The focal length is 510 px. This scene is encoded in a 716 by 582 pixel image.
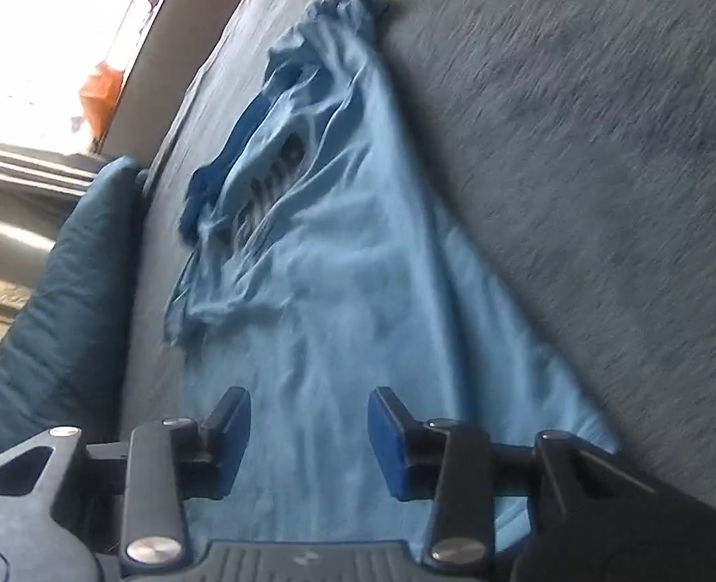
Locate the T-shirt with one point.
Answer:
(332, 279)

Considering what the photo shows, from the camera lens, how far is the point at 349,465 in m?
0.259

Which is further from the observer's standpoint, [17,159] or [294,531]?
[17,159]

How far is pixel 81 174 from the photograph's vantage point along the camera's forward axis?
1.744 meters

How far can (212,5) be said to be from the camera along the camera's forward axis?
4.863ft

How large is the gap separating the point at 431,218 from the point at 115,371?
0.808 m

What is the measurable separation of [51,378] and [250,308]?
0.628 metres

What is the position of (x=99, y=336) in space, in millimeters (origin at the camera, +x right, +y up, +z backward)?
(-486, -87, -890)

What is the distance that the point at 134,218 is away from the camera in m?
1.099

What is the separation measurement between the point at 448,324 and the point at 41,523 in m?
0.196

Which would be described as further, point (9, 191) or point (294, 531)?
point (9, 191)

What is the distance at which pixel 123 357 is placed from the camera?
919mm

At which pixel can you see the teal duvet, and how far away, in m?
(70,300), 0.935 m

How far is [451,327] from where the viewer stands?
0.232 m

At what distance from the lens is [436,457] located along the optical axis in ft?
0.286

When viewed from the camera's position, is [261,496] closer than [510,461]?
No

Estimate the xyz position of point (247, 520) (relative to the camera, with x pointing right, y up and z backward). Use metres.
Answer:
(-0.075, -0.161, -0.332)

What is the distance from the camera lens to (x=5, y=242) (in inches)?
67.86

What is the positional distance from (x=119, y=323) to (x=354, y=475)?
82.9cm
